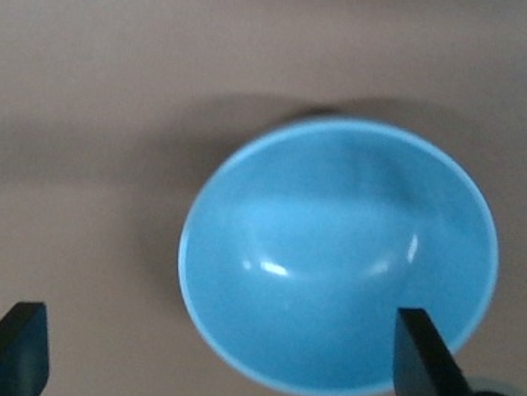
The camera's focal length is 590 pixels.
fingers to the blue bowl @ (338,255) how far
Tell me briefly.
It's 148 millimetres.
